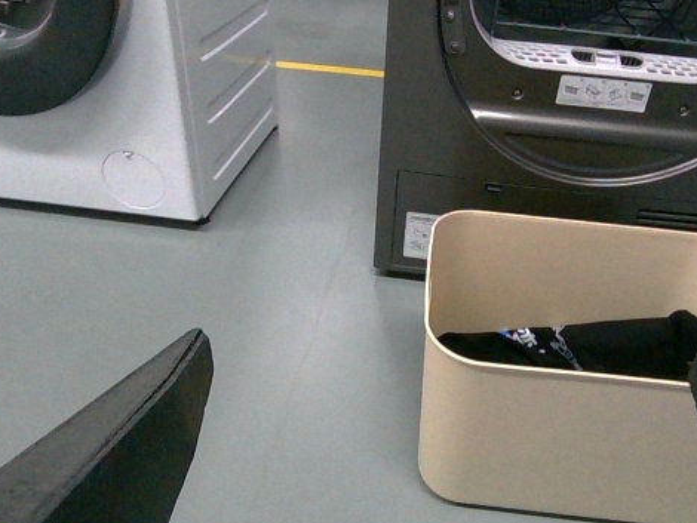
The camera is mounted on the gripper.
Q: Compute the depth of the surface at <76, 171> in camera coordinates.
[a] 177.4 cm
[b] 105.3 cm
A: b
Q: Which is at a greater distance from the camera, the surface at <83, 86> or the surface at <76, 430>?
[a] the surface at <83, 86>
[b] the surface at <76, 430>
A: a
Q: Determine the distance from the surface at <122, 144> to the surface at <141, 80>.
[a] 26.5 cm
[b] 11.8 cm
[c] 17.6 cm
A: b
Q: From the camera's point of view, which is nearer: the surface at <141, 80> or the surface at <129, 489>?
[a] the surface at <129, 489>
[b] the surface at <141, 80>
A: a
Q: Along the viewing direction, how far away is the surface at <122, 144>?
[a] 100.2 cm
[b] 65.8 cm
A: a
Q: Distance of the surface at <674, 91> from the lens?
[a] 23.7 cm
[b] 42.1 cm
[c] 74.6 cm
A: c
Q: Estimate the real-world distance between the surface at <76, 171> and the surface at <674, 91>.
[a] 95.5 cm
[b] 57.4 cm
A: a
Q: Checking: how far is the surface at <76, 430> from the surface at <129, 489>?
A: 1.0 cm.
